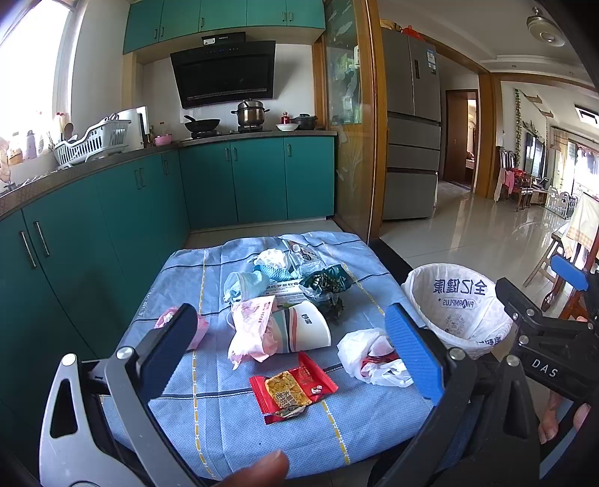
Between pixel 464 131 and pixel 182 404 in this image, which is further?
pixel 464 131

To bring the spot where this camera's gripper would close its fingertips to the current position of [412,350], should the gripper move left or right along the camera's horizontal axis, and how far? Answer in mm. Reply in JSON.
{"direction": "right", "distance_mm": 51}

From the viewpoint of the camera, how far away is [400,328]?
92mm

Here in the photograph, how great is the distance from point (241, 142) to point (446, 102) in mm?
4391

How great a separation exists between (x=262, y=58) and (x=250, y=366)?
2150 mm

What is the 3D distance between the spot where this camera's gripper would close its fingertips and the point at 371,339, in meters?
0.171

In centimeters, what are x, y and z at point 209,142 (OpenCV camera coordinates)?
(-62.6, -77.2, 158.4)

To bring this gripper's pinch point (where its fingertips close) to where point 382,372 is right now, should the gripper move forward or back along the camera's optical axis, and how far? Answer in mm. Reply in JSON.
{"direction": "forward", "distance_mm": 89}

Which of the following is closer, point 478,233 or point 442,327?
point 442,327

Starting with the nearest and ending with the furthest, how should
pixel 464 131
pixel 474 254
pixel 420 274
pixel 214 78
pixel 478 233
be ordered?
pixel 420 274, pixel 474 254, pixel 214 78, pixel 478 233, pixel 464 131

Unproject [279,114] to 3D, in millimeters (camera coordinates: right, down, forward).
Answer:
(-101, -1266, 2026)

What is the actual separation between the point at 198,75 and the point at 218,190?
111.6cm

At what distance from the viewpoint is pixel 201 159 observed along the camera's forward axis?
5.332 ft

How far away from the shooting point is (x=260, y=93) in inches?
72.65

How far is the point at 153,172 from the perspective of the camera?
111.7 centimetres

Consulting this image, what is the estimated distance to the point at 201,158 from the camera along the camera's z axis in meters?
1.623

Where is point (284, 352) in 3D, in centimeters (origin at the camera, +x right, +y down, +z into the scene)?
(-0.8, 15.4, 29.3)

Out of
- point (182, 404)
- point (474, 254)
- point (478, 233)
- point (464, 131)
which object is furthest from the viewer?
point (464, 131)

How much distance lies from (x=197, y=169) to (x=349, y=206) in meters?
1.236

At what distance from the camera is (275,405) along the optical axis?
0.710 ft

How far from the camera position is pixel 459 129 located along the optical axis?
3.319 metres

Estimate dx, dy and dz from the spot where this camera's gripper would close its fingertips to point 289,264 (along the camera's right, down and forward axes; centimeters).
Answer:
(-0.1, 1.1, 34.2)

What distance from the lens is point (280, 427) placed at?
0.654 feet

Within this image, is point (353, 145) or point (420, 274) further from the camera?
point (353, 145)

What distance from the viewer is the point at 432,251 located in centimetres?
151.0

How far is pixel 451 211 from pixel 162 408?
3.056m

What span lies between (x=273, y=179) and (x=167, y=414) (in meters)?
1.765
